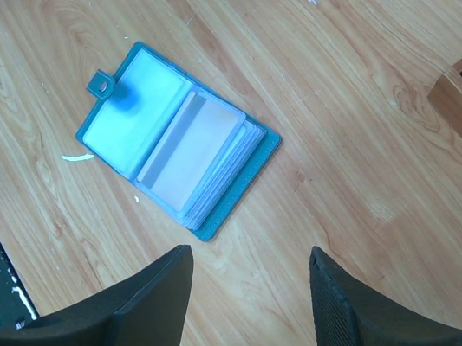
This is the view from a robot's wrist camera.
Which vertical rule-of-thirds line is the blue wallet farther from: left or right? right
If you covered the half of the photo that doesn't show the part of the teal card holder at pixel (x=103, y=84), which half would stay visible, left or right? left
Should a hand pushing the blue wallet toward the gripper rest on its left side, camera's view? yes
